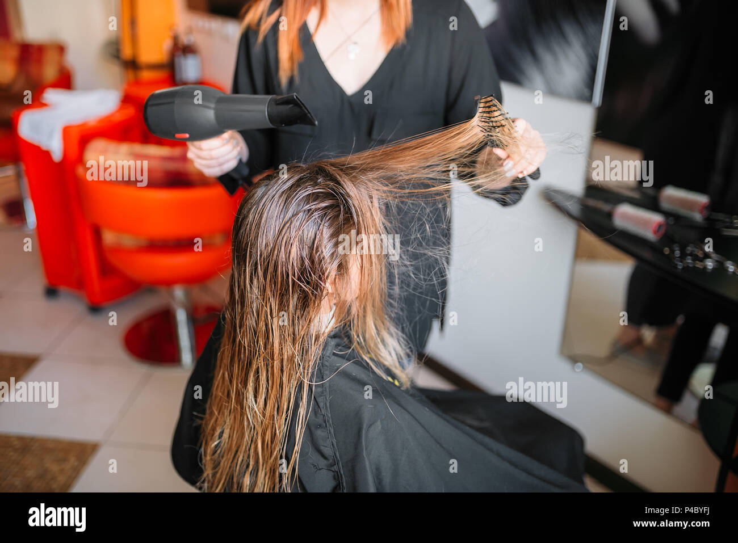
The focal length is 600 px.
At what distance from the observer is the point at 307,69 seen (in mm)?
1211

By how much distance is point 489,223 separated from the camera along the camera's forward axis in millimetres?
1486

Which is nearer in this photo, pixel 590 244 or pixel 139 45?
pixel 590 244

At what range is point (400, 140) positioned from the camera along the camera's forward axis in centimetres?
104

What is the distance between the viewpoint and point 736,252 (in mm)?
1269

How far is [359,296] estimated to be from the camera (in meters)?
0.98

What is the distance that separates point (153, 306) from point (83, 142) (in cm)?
78

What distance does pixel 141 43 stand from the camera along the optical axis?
3.00 meters

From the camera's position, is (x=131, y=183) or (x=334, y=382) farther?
(x=131, y=183)

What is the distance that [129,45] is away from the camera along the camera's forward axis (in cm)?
312

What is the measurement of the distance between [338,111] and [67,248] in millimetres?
1819

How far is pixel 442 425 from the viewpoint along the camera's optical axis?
3.50ft

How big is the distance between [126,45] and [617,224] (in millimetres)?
2764

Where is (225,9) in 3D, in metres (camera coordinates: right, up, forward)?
(-0.62, 1.13, 2.58)

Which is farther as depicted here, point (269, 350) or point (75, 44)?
point (75, 44)

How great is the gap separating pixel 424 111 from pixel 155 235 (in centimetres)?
107

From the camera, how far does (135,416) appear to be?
6.58 feet

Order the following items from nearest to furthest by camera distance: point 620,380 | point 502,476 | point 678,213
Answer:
point 502,476
point 678,213
point 620,380

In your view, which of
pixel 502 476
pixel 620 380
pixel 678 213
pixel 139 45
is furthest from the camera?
pixel 139 45

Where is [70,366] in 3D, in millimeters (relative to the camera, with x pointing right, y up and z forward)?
(-1120, -355, 2234)

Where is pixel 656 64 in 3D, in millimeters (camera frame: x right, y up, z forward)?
(639, 459, 1324)

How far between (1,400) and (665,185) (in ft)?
7.08

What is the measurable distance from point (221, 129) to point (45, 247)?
6.22 ft
